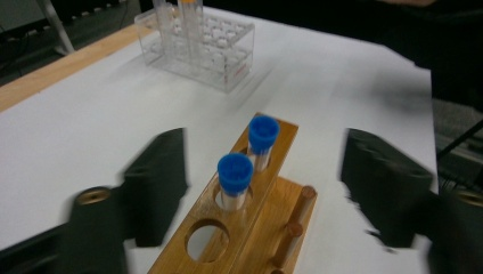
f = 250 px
To pick up the blue cap @ [235, 167], how wide is it across? Answer in centimeters. Digits only.

1.4

Depth estimate for the blue cap @ [235, 167], please. Answer in centimeters. Digits only.

11.0

